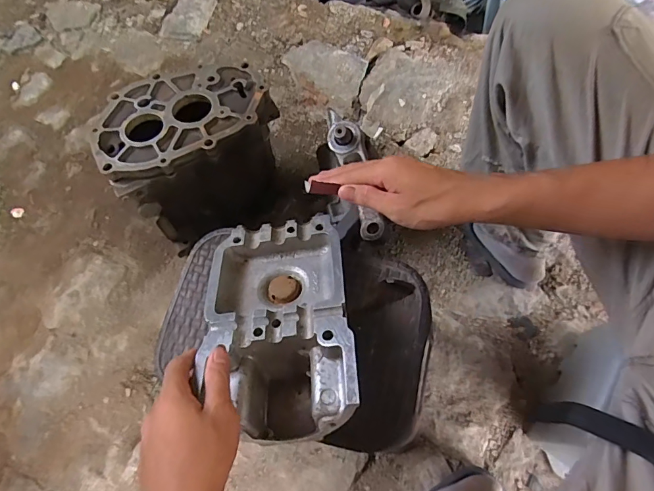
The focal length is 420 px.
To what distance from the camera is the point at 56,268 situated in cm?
81.3

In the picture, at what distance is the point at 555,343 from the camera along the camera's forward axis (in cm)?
67.3

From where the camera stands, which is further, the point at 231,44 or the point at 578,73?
the point at 231,44

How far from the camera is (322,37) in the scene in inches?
40.00

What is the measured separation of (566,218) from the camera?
35.6 centimetres

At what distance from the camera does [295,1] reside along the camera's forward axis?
106.9cm

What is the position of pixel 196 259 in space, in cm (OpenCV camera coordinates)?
(-15.2, 1.6, 49.1)

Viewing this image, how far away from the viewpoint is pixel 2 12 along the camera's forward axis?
42.74 inches

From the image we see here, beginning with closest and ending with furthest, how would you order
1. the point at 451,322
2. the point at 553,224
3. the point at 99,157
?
the point at 553,224
the point at 99,157
the point at 451,322

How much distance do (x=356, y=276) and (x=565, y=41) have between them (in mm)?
291

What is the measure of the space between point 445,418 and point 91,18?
3.948 ft

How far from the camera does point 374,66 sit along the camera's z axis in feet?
3.03

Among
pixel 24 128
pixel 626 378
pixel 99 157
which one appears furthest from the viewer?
pixel 24 128

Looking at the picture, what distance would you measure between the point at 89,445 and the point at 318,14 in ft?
3.39

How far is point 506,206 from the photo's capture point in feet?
1.16

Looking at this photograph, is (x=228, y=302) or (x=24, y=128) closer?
(x=228, y=302)

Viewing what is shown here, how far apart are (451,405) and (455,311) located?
15.0 centimetres

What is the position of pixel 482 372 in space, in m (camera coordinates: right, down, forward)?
(0.243, 0.198, 0.662)

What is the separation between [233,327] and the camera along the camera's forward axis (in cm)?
39.2

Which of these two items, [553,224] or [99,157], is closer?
[553,224]

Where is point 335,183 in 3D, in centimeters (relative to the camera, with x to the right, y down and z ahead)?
(0.8, -5.9, 40.3)

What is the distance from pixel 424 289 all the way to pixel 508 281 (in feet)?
1.14

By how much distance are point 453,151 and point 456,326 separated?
34.7 cm
